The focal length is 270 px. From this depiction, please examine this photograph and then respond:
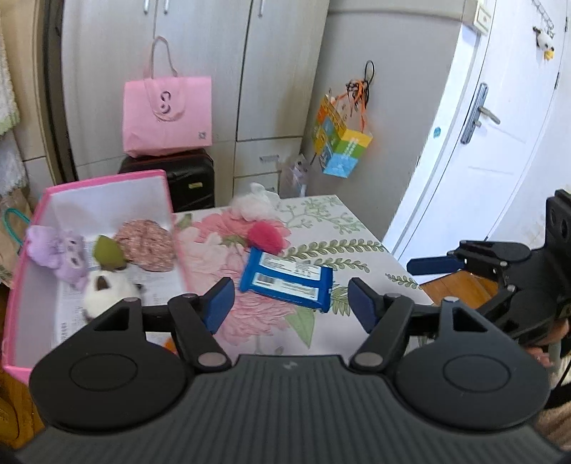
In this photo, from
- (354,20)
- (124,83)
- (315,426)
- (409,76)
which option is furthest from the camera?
(354,20)

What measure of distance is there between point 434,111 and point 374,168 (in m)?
0.31

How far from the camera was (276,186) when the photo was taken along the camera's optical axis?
138.3cm

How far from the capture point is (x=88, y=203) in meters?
0.33

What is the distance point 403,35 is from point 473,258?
0.78 m

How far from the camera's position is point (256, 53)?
2.922 ft

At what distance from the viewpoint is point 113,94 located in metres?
0.72

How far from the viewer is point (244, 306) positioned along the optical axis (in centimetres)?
34.1

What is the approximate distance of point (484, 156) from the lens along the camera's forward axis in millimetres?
794

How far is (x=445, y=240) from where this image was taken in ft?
3.50

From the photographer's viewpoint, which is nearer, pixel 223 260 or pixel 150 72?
pixel 223 260

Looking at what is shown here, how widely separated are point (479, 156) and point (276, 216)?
32.10 inches

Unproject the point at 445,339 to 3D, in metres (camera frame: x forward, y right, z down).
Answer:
(0.060, 0.044, 0.034)

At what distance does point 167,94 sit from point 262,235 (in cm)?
67.9

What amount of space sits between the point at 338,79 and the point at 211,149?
606 mm

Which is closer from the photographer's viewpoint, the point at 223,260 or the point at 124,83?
the point at 223,260

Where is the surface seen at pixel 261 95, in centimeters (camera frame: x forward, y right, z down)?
(102.4, -11.1, -51.6)

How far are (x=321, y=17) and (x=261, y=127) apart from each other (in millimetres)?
577

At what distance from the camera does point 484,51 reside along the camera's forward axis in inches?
19.58

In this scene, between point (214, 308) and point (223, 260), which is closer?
point (214, 308)

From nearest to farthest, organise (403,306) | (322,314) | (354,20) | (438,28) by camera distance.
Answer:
1. (403,306)
2. (322,314)
3. (438,28)
4. (354,20)

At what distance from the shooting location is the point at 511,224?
1157 mm

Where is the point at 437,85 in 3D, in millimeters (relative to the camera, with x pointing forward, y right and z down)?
(581, 410, -369)
